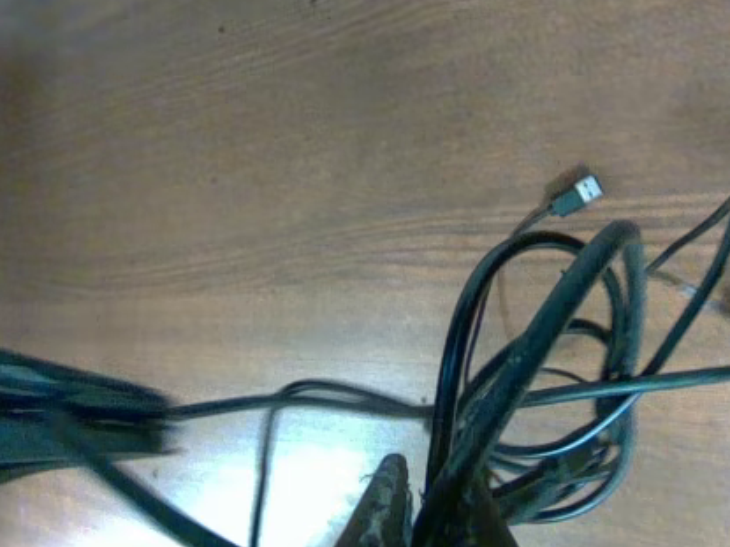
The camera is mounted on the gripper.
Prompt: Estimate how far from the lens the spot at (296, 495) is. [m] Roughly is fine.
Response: The spot at (296, 495) sits about 0.49 metres away.

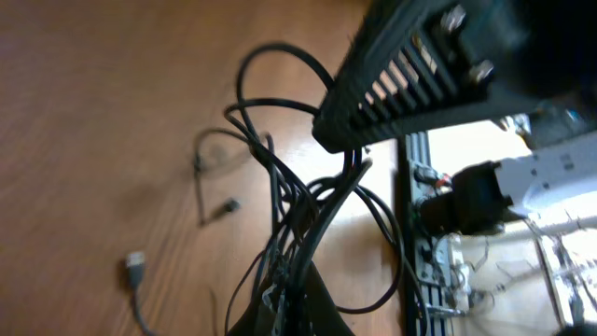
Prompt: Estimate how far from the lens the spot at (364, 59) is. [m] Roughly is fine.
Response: The spot at (364, 59) sits about 0.10 metres away.

